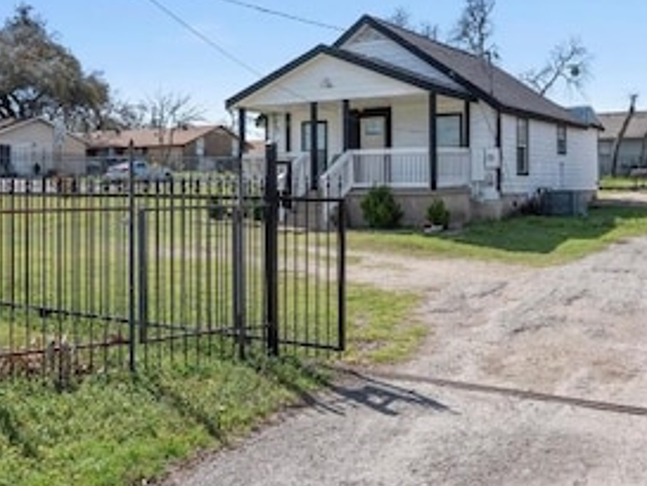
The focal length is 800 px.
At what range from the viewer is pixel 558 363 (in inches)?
270

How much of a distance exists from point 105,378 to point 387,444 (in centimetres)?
246

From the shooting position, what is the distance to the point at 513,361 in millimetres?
6977

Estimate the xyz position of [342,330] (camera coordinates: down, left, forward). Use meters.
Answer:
(0.76, -0.19, 7.07)

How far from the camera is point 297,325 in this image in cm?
850

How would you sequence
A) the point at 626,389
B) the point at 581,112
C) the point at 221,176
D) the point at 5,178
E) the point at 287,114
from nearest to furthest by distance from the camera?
the point at 626,389
the point at 221,176
the point at 5,178
the point at 287,114
the point at 581,112

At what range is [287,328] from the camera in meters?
8.39

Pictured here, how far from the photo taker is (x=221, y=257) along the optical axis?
426 inches

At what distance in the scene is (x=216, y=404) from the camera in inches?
229

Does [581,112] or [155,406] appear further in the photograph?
[581,112]

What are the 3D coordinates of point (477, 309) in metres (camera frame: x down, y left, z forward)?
(0.77, -1.82, 9.28)

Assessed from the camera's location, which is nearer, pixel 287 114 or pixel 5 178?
pixel 5 178

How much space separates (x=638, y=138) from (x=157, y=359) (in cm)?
5319

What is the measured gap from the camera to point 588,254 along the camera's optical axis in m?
14.1

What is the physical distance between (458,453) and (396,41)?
17.2m

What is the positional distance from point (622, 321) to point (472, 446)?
166 inches

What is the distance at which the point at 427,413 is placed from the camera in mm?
5629

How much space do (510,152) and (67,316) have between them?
15.2 metres

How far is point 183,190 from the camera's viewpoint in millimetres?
7229

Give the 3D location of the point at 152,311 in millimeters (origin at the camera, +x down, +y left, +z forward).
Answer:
(731, 1826, 8983)

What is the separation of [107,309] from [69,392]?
2.41 meters

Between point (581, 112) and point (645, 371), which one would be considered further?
point (581, 112)

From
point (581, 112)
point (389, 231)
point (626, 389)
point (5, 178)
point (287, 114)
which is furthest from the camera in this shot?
point (581, 112)
